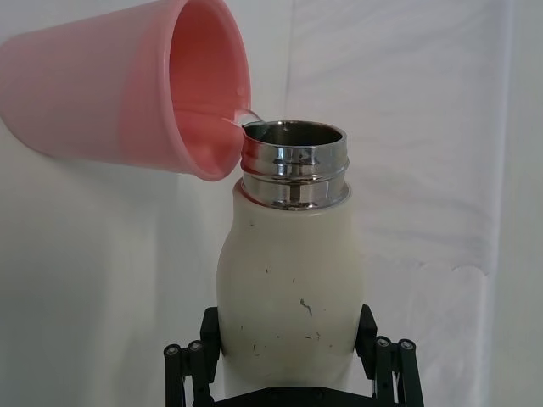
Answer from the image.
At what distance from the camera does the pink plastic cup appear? around 9.6 cm
